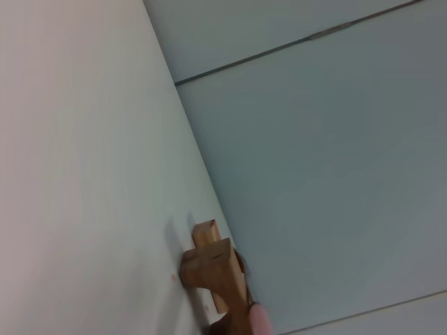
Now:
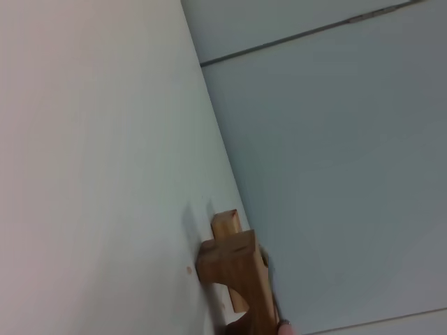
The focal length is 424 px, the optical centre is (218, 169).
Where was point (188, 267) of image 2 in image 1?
[172, 275]
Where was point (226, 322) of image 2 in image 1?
[210, 322]
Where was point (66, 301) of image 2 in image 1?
[75, 307]
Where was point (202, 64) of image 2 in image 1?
[176, 83]
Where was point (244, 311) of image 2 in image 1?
[225, 312]
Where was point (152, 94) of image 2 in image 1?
[132, 123]
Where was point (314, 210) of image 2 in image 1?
[291, 214]
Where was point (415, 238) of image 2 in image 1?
[386, 234]
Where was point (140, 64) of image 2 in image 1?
[120, 98]
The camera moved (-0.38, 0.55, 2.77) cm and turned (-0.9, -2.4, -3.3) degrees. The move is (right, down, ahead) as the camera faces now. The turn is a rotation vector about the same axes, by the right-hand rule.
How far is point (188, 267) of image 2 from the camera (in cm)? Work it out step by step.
Same point in image 1: (172, 275)
Lens distortion: small
With the camera's turn undone = (172, 275) rotated by (0.9, 2.4, 3.3) degrees = (184, 265)
Shift in x = 184 - 188 = -4 px, too small to triangulate
Depth ≈ 19.1 cm
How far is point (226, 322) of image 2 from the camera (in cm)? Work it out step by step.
Same point in image 1: (210, 322)
Lens distortion: small
With the camera's turn undone = (210, 322) rotated by (0.9, 2.4, 3.3) degrees = (219, 314)
Shift in y = 314 - 322 = -8 px, too small to triangulate
Depth ≈ 23.9 cm
